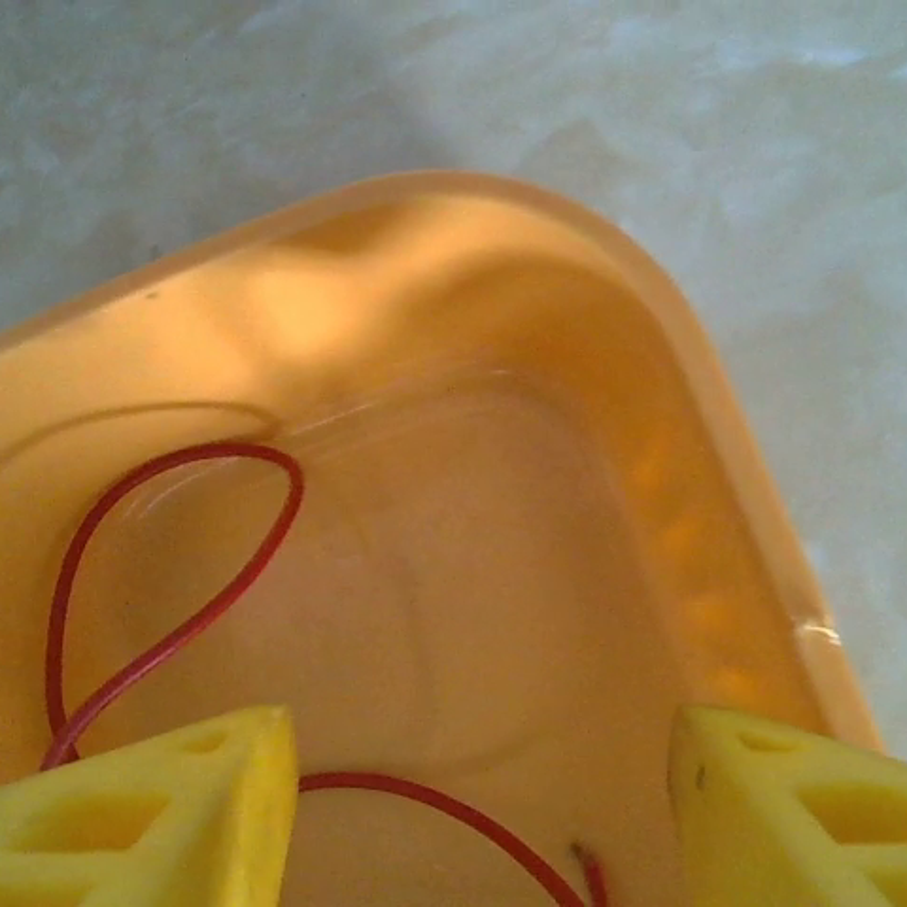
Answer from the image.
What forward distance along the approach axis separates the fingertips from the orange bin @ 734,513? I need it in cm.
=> 2.2 centimeters
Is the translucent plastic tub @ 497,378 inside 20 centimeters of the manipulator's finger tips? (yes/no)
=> yes
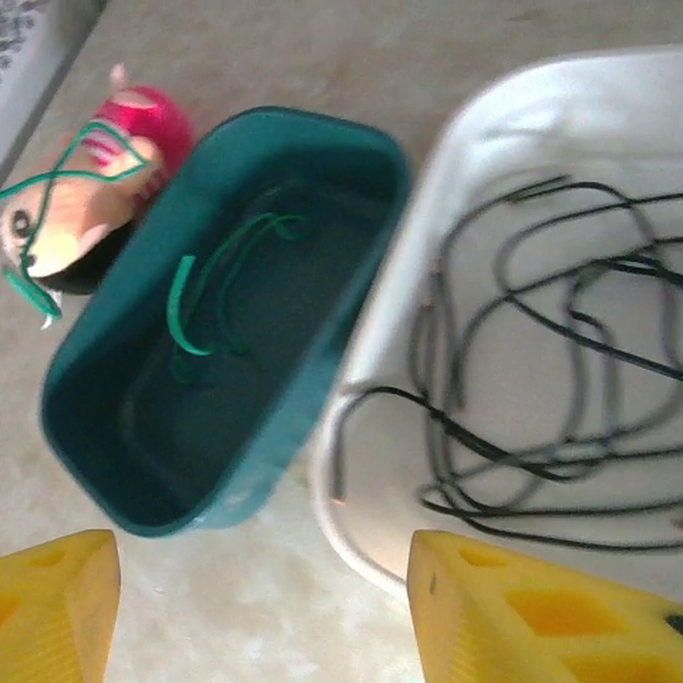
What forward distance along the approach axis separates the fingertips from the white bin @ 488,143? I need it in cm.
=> 22.4 centimeters
